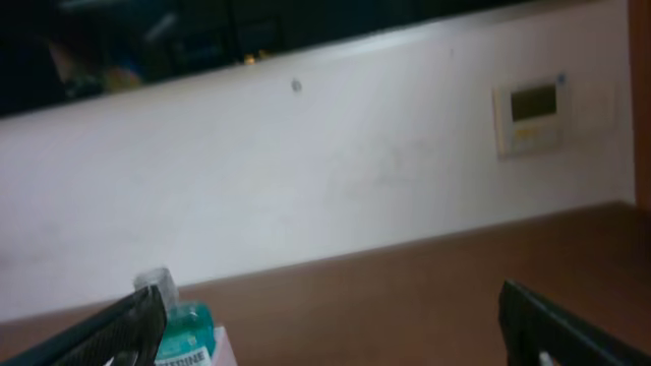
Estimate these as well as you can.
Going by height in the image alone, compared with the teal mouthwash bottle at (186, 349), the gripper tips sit higher.
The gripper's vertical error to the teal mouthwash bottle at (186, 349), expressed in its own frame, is 8.0 inches down.
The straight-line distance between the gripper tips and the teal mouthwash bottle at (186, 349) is 11.0 inches.
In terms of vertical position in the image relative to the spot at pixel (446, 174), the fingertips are further down.
